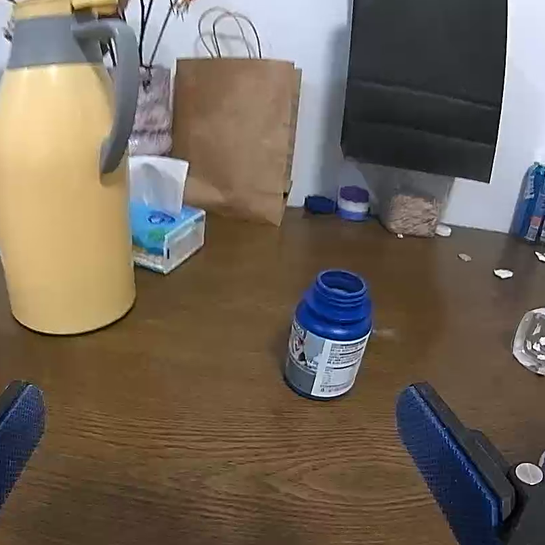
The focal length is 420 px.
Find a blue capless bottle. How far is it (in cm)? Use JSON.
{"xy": [329, 334], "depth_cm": 29.9}
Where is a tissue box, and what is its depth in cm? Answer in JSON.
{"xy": [166, 233], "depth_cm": 48.1}
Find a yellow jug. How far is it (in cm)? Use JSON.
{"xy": [61, 175], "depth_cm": 31.6}
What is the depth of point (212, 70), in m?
0.63
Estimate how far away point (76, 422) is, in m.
0.29
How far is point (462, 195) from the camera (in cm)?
72.5
